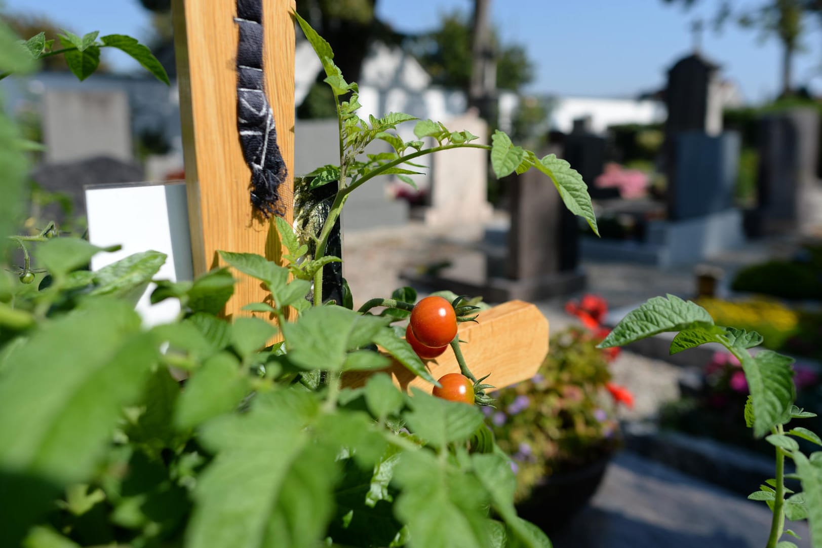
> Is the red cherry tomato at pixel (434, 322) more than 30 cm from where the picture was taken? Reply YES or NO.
YES
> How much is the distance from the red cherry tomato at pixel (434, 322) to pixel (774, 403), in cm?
Approx. 17 cm
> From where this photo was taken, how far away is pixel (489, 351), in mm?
Approx. 473 mm
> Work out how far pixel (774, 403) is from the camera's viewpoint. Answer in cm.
Approx. 38 cm
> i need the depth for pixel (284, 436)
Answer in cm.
Approx. 35 cm
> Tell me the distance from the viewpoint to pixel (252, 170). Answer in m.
Approx. 0.44 m
